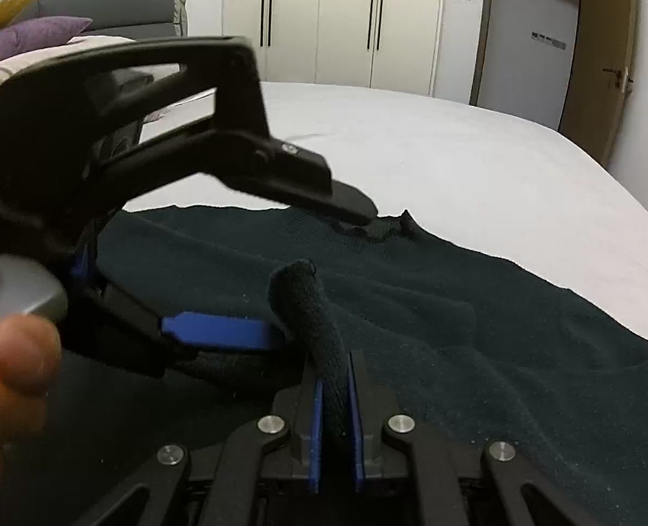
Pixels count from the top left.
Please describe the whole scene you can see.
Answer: A dark cloth item is spread on a bed with a white sheet, and a gripper at the bottom is pinching a fold of it. A second black gripper with a blue pad reaches in from the left, with a person's fingertips beside it. Cushions, pale cupboard doors and an open door are in the background.
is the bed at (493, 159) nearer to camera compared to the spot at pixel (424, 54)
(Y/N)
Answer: Y
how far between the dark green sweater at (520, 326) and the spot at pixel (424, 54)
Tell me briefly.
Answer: Roughly 228.5 cm in a straight line.
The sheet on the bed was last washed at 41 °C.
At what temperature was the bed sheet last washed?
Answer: 41 °C
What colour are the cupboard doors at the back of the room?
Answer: Off-white
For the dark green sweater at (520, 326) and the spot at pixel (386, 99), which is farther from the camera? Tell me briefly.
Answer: It's the spot at pixel (386, 99).
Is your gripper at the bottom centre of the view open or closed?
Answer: It is closed on a fold of dark cloth.
